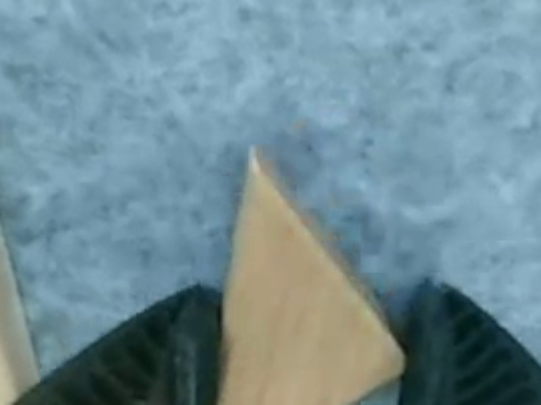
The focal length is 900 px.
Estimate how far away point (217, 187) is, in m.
0.112
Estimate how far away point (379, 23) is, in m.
0.103
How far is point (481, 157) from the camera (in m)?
0.110
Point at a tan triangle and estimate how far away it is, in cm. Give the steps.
Position in the image: (311, 345)
Endpoints: (223, 316), (395, 342)
Size in the image = sqrt((395 - 223)^2 + (342 - 316)^2) = 174 px
Physical size: about 2.1 cm
Depth = focal length * physical size / size in the image = 900 * 2.1 / 174 = 10.9 cm
